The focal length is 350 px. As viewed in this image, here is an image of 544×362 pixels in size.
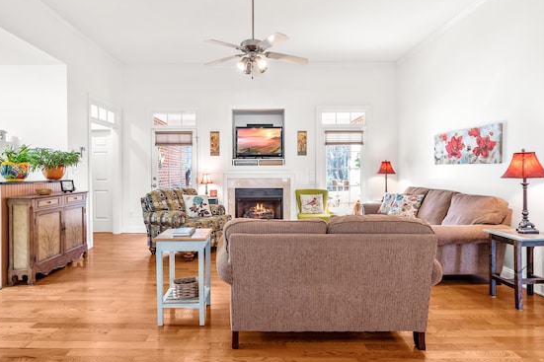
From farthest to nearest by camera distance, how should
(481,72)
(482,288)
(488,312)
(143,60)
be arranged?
(143,60) > (481,72) > (482,288) > (488,312)

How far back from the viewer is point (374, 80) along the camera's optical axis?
6.87 meters

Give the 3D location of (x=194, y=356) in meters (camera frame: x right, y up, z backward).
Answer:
(-0.50, -1.13, -2.25)

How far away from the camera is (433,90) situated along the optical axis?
5.55 metres

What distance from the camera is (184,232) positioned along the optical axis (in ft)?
9.36

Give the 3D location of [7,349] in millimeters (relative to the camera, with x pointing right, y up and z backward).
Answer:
(-1779, -1135, -2277)

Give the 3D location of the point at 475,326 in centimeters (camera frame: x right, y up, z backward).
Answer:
(154, -111, -276)

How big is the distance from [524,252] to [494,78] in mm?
1961

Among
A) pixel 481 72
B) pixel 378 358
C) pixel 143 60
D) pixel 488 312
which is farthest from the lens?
pixel 143 60

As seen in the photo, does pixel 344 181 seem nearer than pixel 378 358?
No

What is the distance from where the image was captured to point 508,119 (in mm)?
3969

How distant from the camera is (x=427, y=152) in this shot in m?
5.77

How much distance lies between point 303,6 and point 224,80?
8.69 ft

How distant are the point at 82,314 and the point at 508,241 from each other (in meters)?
3.77

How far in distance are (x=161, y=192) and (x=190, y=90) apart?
2358 mm

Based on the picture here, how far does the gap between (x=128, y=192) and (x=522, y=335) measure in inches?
244

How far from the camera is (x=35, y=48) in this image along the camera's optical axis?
161 inches

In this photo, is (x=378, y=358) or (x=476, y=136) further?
(x=476, y=136)

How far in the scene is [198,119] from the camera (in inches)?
264

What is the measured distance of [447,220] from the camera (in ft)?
14.3

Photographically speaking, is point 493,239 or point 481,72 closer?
point 493,239

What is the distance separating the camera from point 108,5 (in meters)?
4.26

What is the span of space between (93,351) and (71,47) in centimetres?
430
